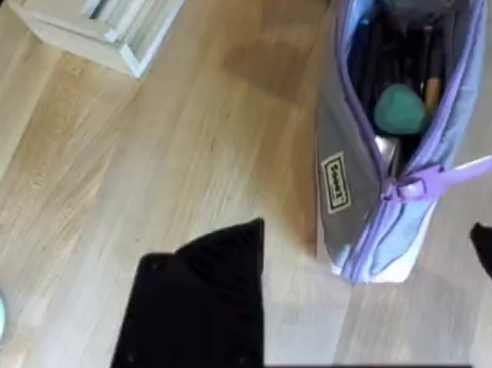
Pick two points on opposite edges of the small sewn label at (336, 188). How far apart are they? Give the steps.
Real span ≈ 4.0 cm
Edge pixels: (332, 155), (339, 209)
Apparent span = √((339 - 332)² + (209 - 155)²) = 54 px
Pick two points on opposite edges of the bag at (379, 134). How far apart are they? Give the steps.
Real span ≈ 10.0 cm
Edge pixels: (317, 134), (463, 134)
Apparent span = 463 - 317 = 146 px
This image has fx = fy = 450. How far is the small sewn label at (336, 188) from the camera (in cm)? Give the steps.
Distance = focal length · real span / apparent span = 450 · 4.0 / 54 = 33.3 cm
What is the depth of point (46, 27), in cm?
39.6
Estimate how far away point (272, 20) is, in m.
0.418
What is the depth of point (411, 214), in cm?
28.4
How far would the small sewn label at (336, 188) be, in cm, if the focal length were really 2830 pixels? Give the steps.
Distance = focal length · real span / apparent span = 2830 · 4.0 / 54 = 209.6 cm
